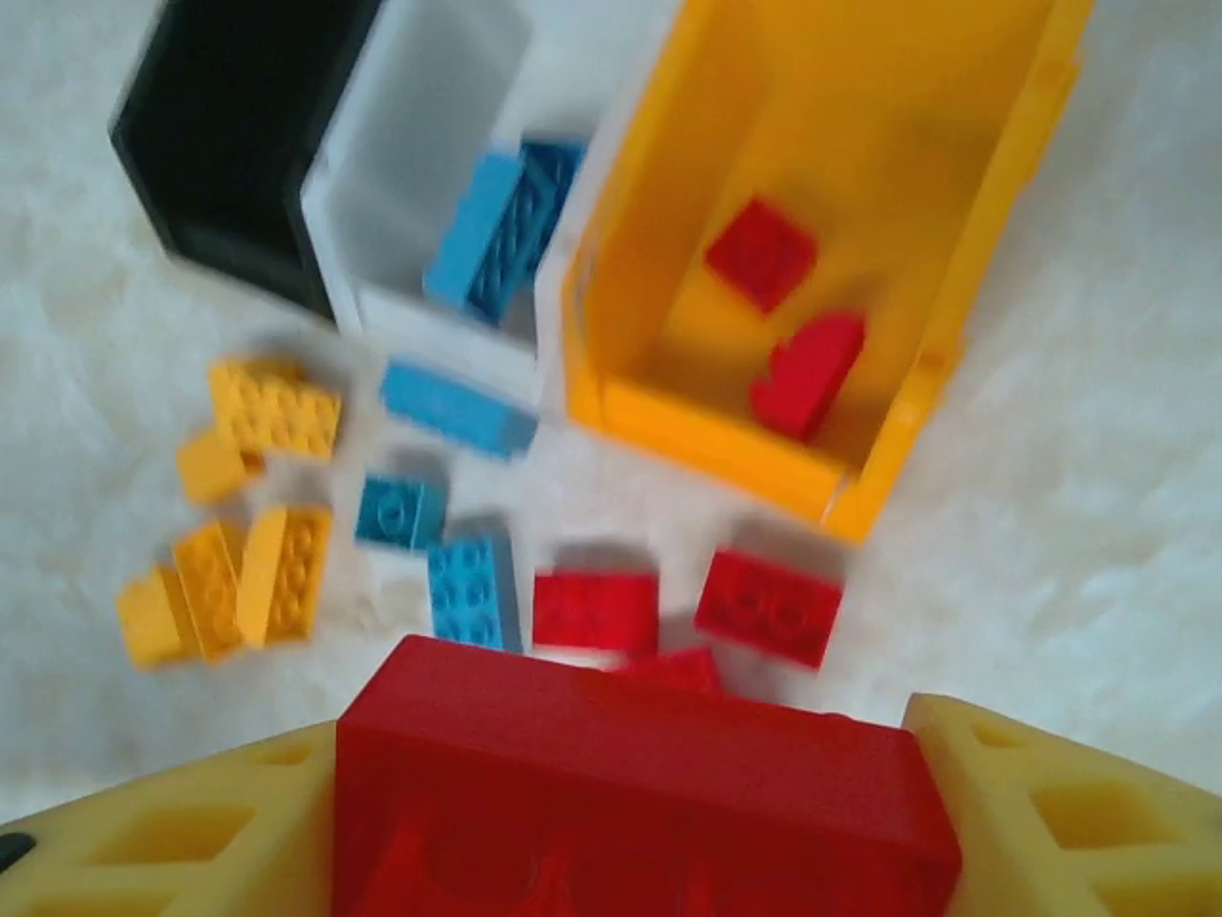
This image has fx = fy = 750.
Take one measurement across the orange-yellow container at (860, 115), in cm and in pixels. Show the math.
True size ≈ 12.3 cm
Opposite edges: (632, 122), (982, 279)
Size in the image = √((982 - 632)² + (279 - 122)²) = 384 px
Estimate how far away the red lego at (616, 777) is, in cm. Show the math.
True size ≈ 5.8 cm
Opposite edges: (337, 777), (928, 777)
Size in the image = 928 - 337 = 591 px
Distance from the camera = focal length × true size / size in the image = 750 × 5.8 / 591 = 7.4 cm
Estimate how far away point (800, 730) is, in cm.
7.9
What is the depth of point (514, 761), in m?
0.07
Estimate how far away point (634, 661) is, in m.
0.29
